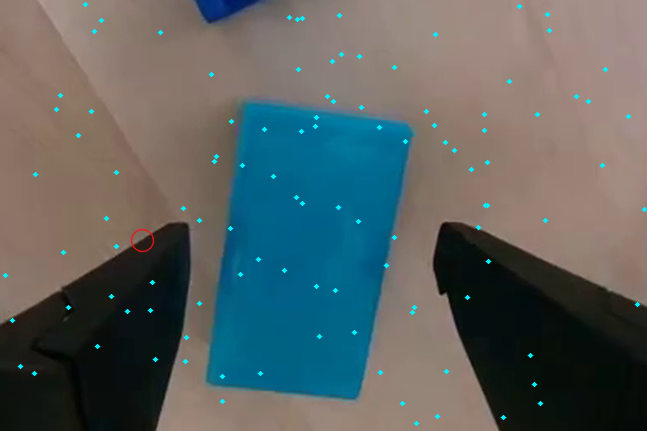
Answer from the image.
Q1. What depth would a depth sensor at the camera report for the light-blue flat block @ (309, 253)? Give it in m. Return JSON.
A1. {"estimate_m": 0.111}

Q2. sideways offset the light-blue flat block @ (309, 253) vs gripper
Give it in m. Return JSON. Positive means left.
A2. {"left_m": 0.003}

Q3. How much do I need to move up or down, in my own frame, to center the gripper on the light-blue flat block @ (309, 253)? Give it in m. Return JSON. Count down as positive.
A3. {"down_m": 0.002}

